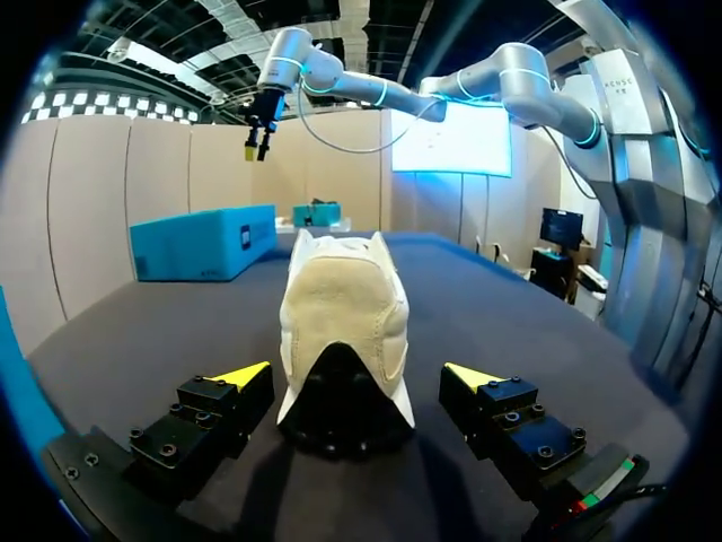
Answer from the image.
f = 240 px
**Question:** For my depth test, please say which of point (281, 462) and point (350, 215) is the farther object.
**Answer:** point (350, 215)

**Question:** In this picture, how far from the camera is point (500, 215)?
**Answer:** about 79.2 in

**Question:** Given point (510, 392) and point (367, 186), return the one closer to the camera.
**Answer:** point (510, 392)

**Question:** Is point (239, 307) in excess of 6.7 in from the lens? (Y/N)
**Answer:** Y

